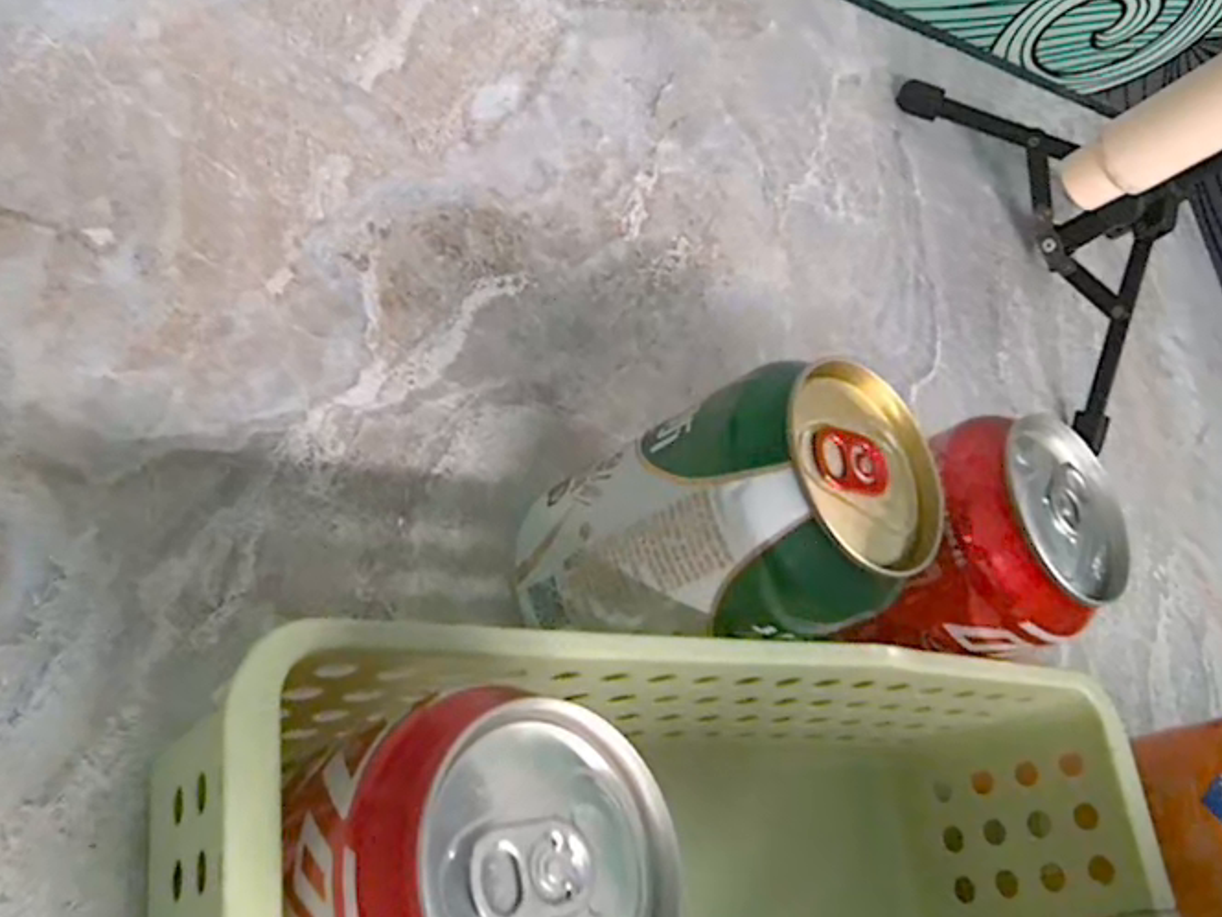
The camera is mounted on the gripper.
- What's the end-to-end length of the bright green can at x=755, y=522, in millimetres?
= 111
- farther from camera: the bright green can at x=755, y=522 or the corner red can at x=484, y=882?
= bright green can
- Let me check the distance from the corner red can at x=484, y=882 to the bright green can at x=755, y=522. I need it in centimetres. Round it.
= 12
